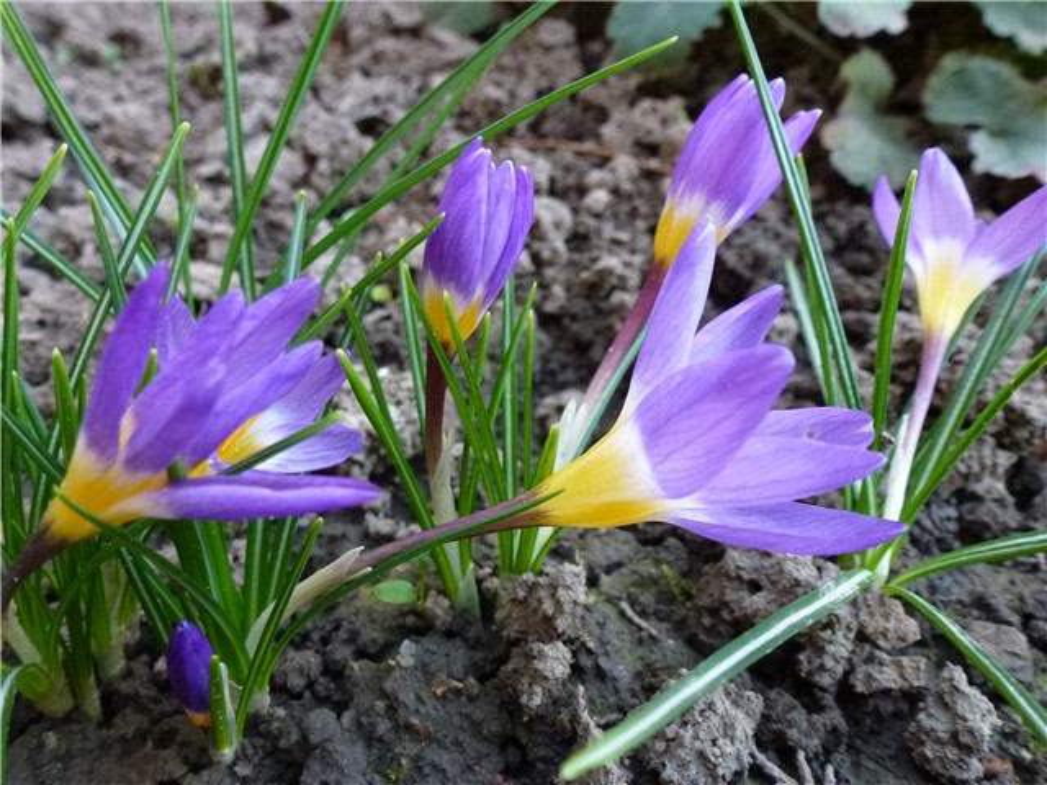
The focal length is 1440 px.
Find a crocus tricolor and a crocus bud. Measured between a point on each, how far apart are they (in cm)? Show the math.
Crocus tricolor: at (699, 193), depth ≈ 23.1 cm
Crocus bud: at (475, 239), depth ≈ 20.9 cm
Gap in the image plane ≈ 3.7 cm
Depth gap = 23.1 - 20.9 = 2.2 cm
Distance = √(gap in the image plane² + depth gap²) = √(3.7² + 2.2²) = 4.3 cm
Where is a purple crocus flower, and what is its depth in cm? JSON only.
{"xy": [718, 434], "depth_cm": 17.9}
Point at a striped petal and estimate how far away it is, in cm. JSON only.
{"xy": [252, 497], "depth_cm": 17.2}
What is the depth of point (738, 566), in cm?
24.1
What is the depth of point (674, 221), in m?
0.236
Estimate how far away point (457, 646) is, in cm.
23.7
